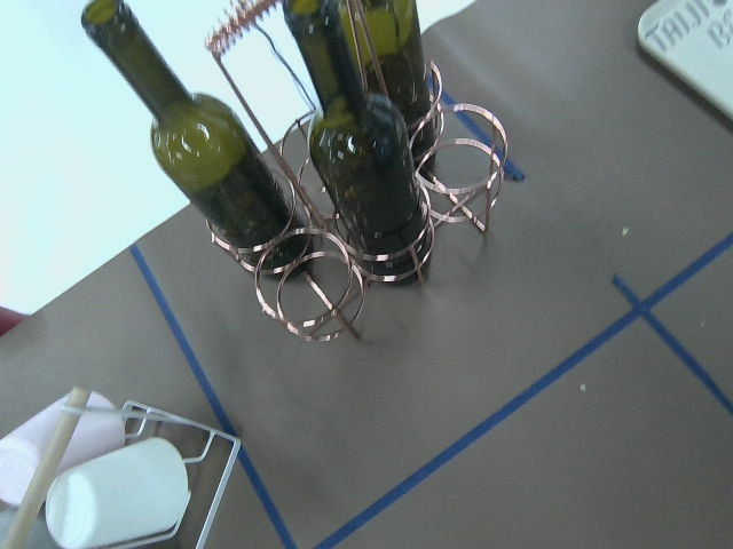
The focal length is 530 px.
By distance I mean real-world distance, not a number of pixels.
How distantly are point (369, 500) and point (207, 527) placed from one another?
6.35 inches

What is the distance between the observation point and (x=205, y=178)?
41.2cm

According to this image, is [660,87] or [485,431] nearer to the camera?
[485,431]

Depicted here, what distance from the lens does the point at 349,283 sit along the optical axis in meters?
0.556

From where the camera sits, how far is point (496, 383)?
1.692 ft

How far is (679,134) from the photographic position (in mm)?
563

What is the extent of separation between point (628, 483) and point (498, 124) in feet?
1.272

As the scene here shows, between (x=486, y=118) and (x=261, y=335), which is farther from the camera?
(x=486, y=118)

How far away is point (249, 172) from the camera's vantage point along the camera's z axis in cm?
43.5

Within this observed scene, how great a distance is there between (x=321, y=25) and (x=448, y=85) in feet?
1.239

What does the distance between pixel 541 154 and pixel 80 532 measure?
554 mm

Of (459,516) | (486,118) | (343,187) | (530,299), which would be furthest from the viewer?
(486,118)

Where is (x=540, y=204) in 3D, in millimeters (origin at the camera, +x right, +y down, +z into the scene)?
(183, -78, 565)

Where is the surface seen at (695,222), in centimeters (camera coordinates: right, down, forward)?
(32.9, -5.5, 53.1)

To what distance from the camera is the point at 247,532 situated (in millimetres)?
512

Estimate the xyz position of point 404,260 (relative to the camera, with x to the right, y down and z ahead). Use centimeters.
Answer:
(3.6, -1.7, 50.4)

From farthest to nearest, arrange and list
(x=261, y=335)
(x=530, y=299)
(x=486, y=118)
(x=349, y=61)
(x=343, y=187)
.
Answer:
1. (x=486, y=118)
2. (x=261, y=335)
3. (x=530, y=299)
4. (x=343, y=187)
5. (x=349, y=61)

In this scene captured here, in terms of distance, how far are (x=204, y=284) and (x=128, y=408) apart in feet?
0.506

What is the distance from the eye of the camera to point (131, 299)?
2.002 feet

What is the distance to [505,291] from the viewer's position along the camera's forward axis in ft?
1.778

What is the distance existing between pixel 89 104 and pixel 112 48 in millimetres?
457

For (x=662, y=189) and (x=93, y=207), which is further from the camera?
(x=93, y=207)

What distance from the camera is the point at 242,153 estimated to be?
1.382 ft
